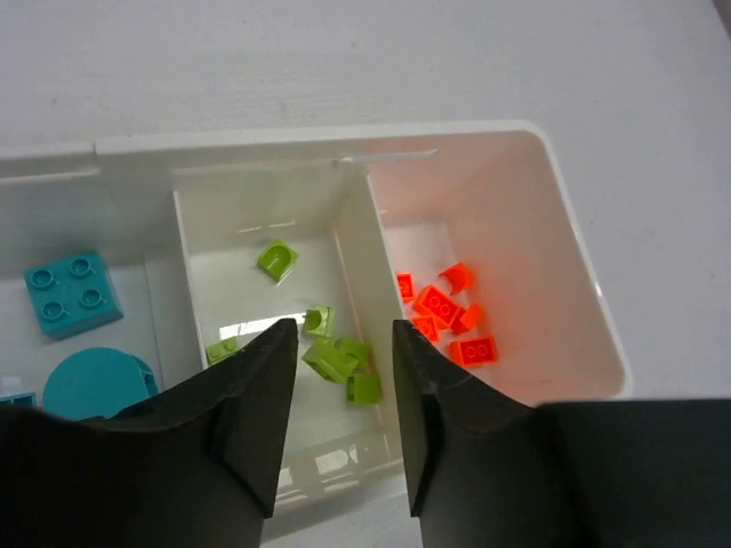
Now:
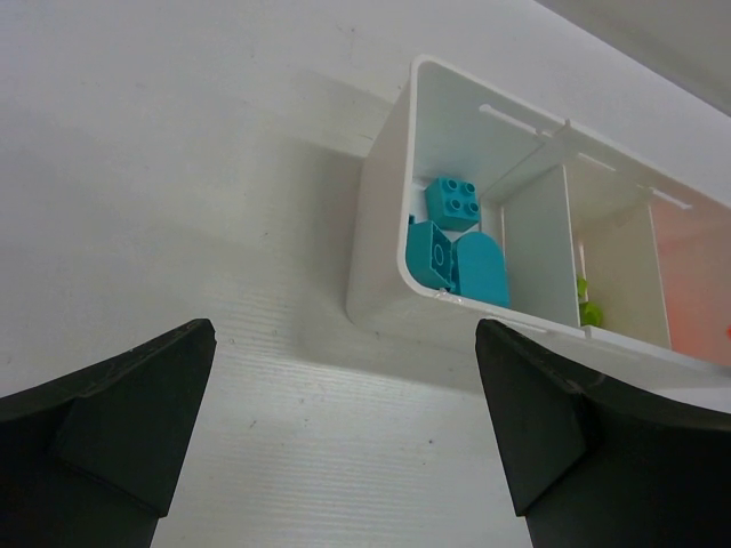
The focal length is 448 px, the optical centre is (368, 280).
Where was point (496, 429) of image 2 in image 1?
on the gripper
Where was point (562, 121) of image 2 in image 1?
[90, 148]
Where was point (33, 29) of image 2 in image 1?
out of view
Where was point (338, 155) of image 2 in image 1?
out of view
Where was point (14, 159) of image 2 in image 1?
out of view
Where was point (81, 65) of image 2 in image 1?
out of view
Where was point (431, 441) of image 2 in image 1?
out of view
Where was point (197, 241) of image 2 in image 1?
out of view
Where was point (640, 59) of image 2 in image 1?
out of view
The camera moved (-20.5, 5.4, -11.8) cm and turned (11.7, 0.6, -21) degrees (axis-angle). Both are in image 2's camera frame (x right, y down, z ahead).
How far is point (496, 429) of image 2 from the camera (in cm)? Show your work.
In image 1: it moves with the camera, so can't triangulate
Depth by eye ≈ 13.1 cm
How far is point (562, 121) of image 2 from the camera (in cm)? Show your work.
In image 1: (90, 148)
Lens distortion: small
With the camera's turn undone = (90, 148) rotated by (-11.7, -0.6, 21) degrees = (146, 155)
Disparity in x = 146 − 562 = -416 px
Pixels from centre = 146 − 368 = -222 px
Depth = (focal length × move right − pixels from centre × move ahead) ÷ disparity = (448 × (-20.5) − (-222) × (-11.8)) ÷ (-416) = (-9184 − 2619.6) ÷ (-416) = -11803.6 ÷ (-416) = 28.4 cm
